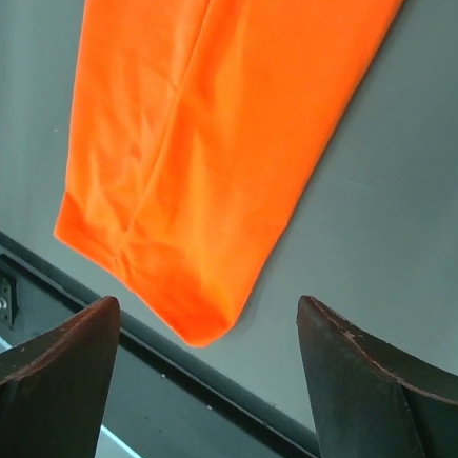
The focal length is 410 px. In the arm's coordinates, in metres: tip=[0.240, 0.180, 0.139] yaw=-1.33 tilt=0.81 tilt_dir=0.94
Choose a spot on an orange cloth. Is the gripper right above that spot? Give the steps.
Orange cloth: pixel (212, 97)
Where the gripper would land: (329, 229)
Gap right in the image ≈ -0.079 m
Gap up in the image ≈ 0.078 m
Image right, in the arm's axes = (cos(yaw), sin(yaw)) = (cos(-1.33), sin(-1.33)) = (0.238, -0.971)
Image up, in the arm's axes = (-sin(yaw), cos(yaw)) = (0.971, 0.238)
Move = gap right * image right + gap up * image up = -0.079 * (0.238, -0.971) + 0.078 * (0.971, 0.238) = (0.057, 0.095) m
New position = tip + move = (0.240, 0.180) + (0.057, 0.095) = (0.297, 0.275) m
Distance to move = sqrt(0.057^2 + 0.095^2) = 0.111 m
Lined up (within 0.02 m)? 0.111 >= 0.02, so no
